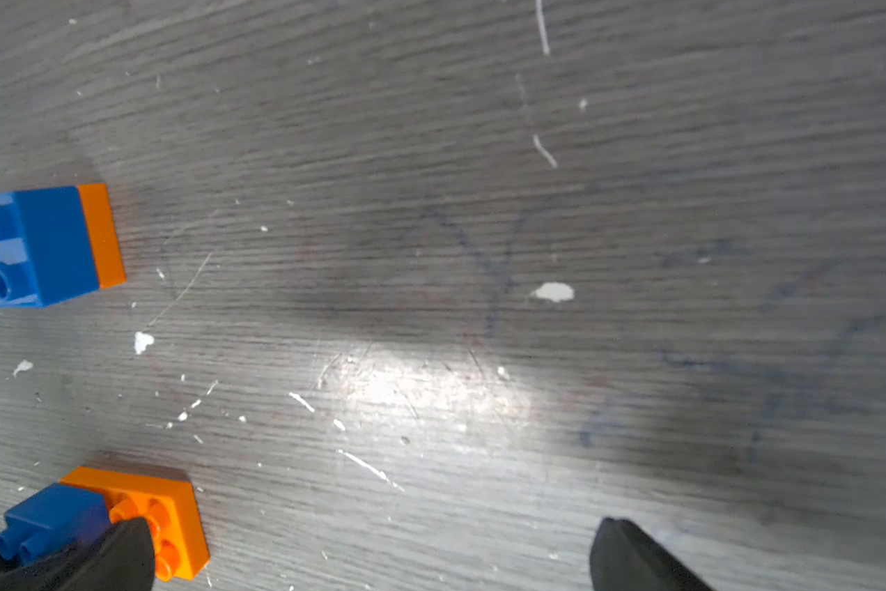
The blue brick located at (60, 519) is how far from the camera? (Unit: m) 0.163 meters
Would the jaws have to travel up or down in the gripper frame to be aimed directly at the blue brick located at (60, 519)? down
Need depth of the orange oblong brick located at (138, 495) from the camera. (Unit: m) 0.170 meters
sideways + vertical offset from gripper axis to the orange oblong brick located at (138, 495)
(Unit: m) 0.090 meters left, then 0.055 meters down
